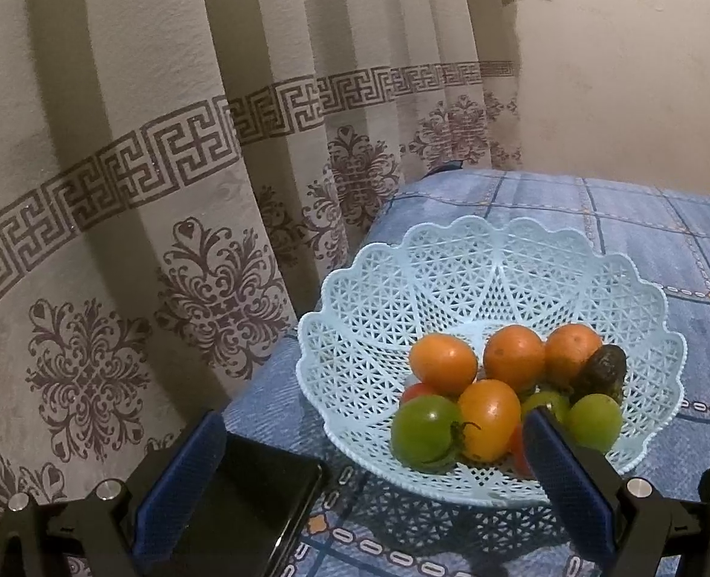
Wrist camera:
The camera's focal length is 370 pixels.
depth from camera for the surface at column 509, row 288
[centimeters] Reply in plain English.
It's roughly 26.3 centimeters from the lens.
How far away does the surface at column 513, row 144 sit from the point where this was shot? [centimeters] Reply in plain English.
It's roughly 103.4 centimeters from the lens.
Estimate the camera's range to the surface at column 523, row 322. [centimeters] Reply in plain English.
24.9 centimeters, roughly.
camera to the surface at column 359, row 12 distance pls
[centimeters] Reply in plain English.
The depth is 37.6 centimeters.
